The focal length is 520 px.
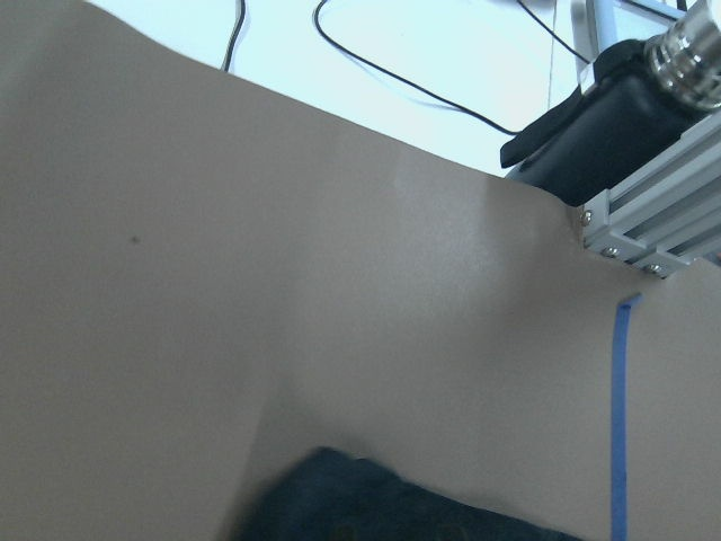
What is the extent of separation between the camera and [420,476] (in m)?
0.252

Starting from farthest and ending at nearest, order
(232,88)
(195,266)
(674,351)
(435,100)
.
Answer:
(435,100)
(674,351)
(232,88)
(195,266)

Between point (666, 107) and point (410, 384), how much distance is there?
20.8 cm

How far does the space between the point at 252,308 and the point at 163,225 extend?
60mm

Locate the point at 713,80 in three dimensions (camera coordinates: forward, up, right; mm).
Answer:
(272, 101, 184)

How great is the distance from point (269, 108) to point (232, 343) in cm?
14.0

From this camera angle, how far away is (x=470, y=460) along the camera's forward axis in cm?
26.2

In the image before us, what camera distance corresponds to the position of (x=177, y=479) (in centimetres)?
22.0

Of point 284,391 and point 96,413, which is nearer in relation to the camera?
point 96,413

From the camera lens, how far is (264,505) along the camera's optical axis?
22.2 centimetres

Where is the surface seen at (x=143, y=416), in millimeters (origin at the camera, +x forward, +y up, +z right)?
(225, -61, -93)

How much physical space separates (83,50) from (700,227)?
0.352m

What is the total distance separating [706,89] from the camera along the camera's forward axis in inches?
10.86

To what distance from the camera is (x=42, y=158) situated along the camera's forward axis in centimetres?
25.3

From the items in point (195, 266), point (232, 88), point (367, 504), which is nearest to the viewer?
point (367, 504)

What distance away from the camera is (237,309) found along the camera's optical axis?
255mm

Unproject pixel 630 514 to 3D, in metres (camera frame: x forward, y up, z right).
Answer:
(0.277, -0.128, 0.143)

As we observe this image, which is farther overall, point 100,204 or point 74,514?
point 100,204

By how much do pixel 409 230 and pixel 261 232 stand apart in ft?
0.278

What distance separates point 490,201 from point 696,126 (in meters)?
0.114

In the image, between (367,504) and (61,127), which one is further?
(61,127)

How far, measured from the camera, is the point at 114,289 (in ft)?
0.792

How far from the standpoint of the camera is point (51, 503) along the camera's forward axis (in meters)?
0.204
